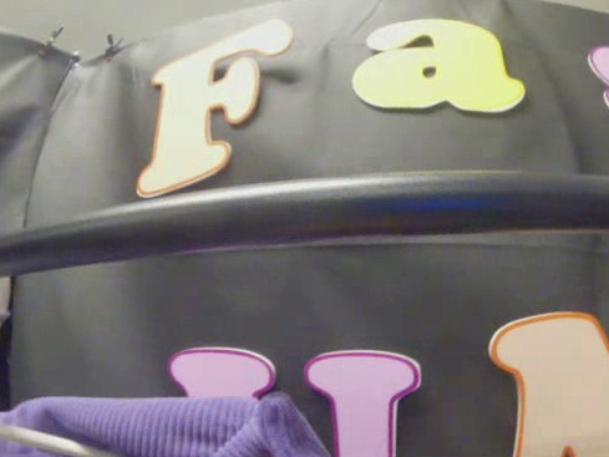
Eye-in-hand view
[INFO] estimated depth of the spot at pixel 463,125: 18.7 inches
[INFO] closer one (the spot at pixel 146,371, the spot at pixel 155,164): the spot at pixel 146,371
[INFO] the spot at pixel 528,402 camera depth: 12.1 inches
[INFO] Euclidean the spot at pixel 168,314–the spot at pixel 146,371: 3.5 inches
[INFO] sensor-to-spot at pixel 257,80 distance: 23.1 inches
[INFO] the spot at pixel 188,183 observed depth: 21.5 inches
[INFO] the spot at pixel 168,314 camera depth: 18.7 inches
